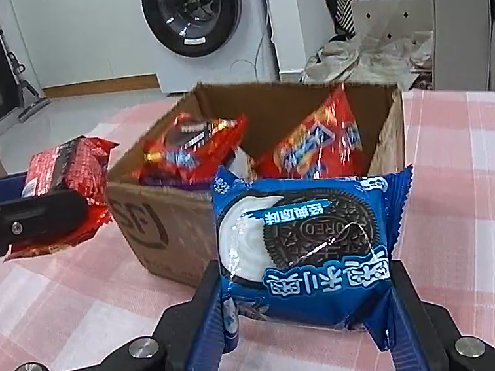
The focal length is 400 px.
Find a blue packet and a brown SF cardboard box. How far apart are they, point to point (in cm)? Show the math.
Blue packet: pixel (302, 248), depth ≈ 11.0 cm
Brown SF cardboard box: pixel (167, 228), depth ≈ 28.3 cm
Offset across the image ≈ 10.2 cm
Depth offset = 28.3 - 11.0 = 17.3 cm
Distance = sqrt(offset across the image^2 + depth offset^2) = sqrt(10.2^2 + 17.3^2) = 20.1 cm
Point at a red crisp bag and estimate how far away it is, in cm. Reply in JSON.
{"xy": [186, 156], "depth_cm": 28.4}
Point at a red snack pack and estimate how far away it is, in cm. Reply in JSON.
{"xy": [324, 148], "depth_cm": 25.9}
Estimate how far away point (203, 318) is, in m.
0.089
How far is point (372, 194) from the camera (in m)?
0.121
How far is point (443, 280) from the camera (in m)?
0.310
